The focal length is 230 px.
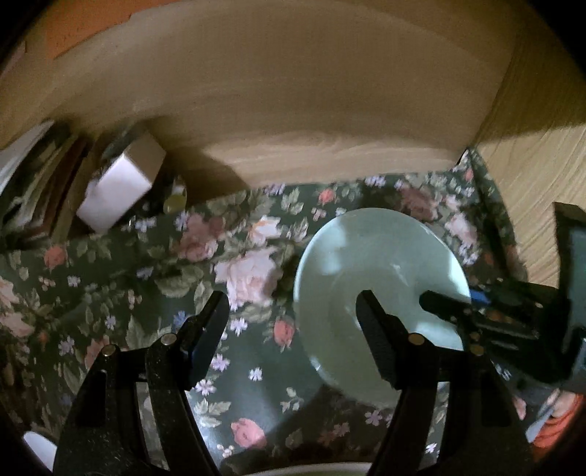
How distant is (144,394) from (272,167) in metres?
0.26

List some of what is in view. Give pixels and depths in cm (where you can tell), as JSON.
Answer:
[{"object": "wooden side wall", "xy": [531, 183]}, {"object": "wooden back wall", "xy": [293, 121], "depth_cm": 20.0}, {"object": "white box", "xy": [117, 190], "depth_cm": 12.1}]

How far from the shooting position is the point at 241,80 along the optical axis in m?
0.15

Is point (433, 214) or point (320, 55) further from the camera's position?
point (433, 214)

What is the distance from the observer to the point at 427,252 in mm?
169

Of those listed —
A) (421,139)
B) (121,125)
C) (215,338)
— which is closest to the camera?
(215,338)

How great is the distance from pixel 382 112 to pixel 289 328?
236mm

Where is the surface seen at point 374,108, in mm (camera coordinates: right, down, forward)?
(88, -137, 202)

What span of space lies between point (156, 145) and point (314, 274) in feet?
0.57

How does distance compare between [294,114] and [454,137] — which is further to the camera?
[454,137]

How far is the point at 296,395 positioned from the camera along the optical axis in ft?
0.44

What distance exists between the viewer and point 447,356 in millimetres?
62

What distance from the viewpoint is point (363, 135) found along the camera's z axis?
0.23m

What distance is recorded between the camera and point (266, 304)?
6.81 inches

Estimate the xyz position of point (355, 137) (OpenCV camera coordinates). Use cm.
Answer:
(7.2, -11.3, 23.1)

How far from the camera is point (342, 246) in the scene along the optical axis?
16.8 cm

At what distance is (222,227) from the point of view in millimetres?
201

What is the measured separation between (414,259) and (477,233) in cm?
17.2
